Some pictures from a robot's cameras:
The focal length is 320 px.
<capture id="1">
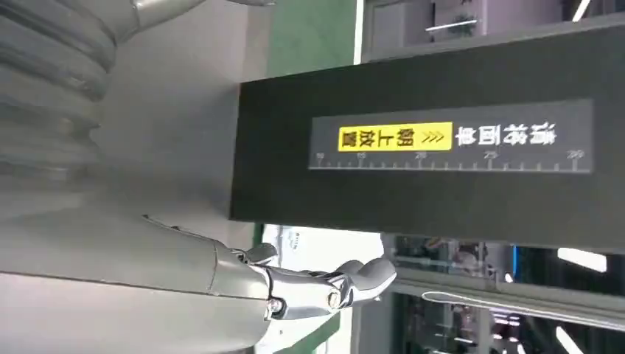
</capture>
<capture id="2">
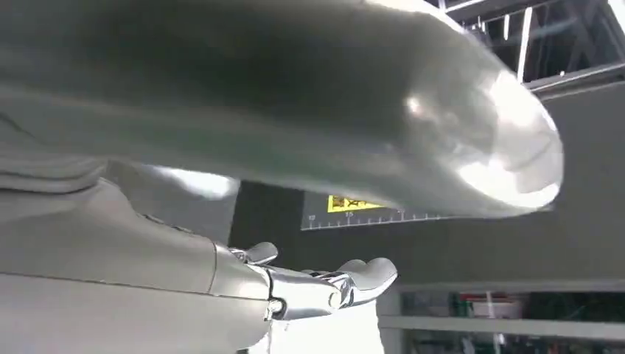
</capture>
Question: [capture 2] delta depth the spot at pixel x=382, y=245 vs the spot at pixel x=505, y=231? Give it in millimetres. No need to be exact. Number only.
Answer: 36

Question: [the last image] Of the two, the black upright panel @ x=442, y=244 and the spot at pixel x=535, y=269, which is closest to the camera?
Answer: spot at pixel x=535, y=269

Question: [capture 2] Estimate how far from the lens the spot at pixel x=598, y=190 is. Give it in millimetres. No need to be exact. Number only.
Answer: 203

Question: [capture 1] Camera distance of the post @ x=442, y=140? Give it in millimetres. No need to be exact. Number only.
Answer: 231

